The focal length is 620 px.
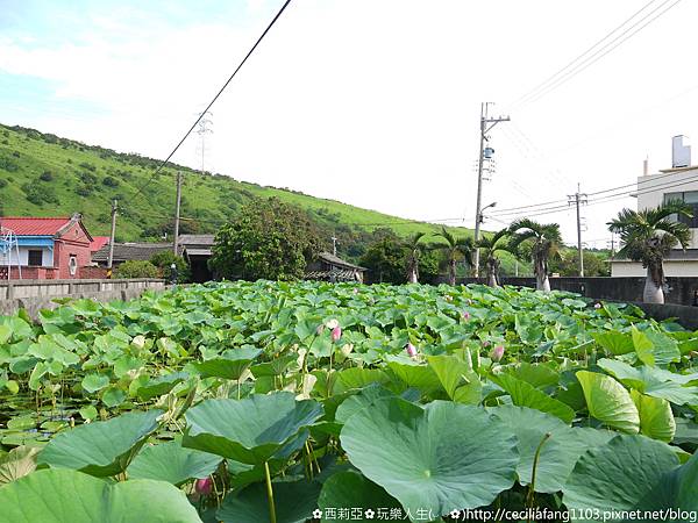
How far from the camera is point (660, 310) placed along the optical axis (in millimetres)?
9859

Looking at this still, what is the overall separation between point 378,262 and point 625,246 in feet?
72.5

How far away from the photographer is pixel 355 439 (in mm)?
824

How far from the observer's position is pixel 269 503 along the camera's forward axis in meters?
0.85

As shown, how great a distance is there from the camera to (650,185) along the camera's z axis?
25.9m

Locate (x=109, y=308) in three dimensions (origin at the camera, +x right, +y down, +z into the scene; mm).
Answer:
(-2451, 483, 6355)

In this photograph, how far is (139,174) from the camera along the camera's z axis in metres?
67.4

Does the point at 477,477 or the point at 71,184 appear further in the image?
the point at 71,184

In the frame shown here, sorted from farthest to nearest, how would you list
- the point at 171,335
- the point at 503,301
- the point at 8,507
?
the point at 503,301
the point at 171,335
the point at 8,507

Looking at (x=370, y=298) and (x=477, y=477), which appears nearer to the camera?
(x=477, y=477)

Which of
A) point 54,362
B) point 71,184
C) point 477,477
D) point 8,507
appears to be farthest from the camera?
point 71,184

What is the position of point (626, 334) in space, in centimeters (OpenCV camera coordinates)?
(102, 27, 227)

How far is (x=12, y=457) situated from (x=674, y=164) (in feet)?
99.8

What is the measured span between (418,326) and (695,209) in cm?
2286

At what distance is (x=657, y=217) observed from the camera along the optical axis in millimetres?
13641

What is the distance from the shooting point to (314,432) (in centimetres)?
109

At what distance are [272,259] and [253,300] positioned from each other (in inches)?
842

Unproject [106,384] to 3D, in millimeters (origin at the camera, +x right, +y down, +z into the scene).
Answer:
(-1389, 703, 3549)

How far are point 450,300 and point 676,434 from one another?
6535mm

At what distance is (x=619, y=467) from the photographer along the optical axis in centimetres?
77

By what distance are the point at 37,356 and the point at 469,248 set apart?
2208 cm

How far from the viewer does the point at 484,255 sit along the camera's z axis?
23469 mm

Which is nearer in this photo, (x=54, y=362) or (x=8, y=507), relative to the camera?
(x=8, y=507)
